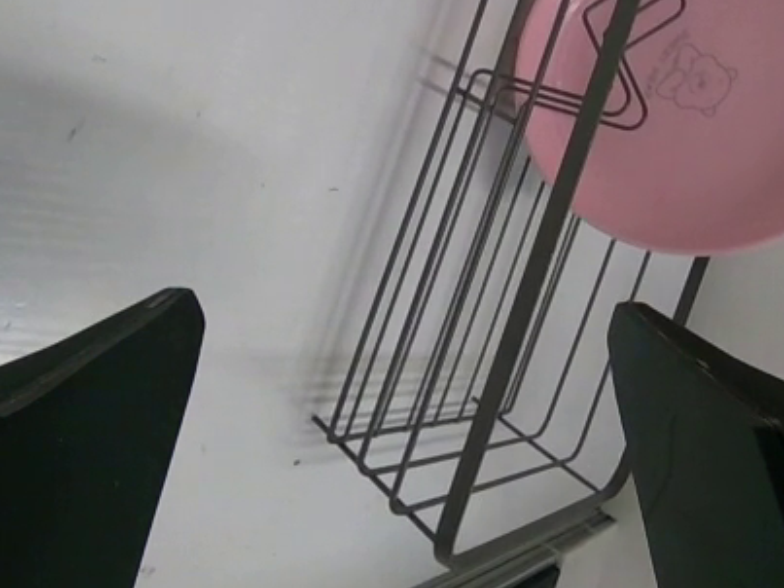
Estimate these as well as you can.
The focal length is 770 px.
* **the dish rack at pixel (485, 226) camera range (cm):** 48.9
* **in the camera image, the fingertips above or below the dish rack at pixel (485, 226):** below
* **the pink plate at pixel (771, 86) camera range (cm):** 41.2
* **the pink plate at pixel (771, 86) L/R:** right
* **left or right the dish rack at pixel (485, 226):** right
